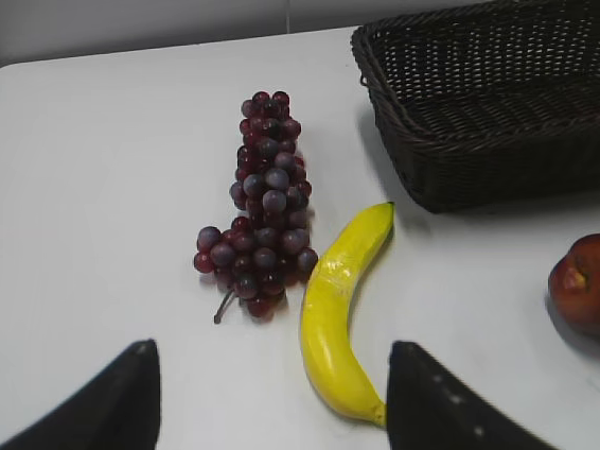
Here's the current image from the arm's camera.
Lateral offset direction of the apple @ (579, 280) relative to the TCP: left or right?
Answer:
I'd say right.
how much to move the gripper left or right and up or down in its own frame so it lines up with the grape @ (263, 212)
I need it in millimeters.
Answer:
Move 4 millimeters left and 45 millimeters down.
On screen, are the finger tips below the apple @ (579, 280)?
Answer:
Yes.
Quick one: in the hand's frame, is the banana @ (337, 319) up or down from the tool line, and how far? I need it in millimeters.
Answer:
You'd move 96 millimeters down.
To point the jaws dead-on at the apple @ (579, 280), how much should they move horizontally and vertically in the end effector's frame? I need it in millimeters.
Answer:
You'd move 188 millimeters right and 62 millimeters down.
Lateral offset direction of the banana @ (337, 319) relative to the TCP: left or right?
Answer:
I'd say right.
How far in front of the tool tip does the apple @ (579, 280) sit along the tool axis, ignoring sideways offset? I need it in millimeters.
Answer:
Approximately 190 millimeters.
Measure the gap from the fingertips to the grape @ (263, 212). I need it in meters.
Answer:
I'd put it at 0.275 meters.
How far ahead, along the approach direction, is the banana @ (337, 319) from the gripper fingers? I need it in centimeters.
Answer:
About 19.9 centimeters.
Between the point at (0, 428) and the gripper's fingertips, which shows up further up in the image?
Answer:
In the image, the gripper's fingertips appear further up.
